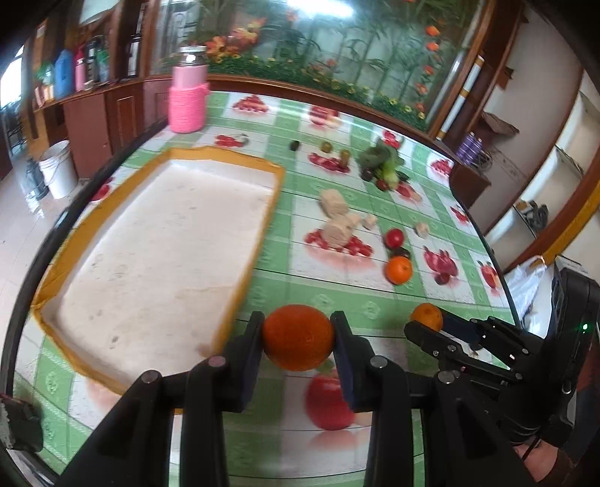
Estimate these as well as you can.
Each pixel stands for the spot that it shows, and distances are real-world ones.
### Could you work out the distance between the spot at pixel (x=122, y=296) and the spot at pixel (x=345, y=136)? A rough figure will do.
Straight line: 0.57 meters.

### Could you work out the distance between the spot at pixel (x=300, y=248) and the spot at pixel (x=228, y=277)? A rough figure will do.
Straight line: 0.09 meters.

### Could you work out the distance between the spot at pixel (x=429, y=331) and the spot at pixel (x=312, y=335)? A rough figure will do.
Straight line: 0.11 meters.

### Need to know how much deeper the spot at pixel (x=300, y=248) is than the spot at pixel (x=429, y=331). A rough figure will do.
Roughly 0.12 meters farther from the camera.

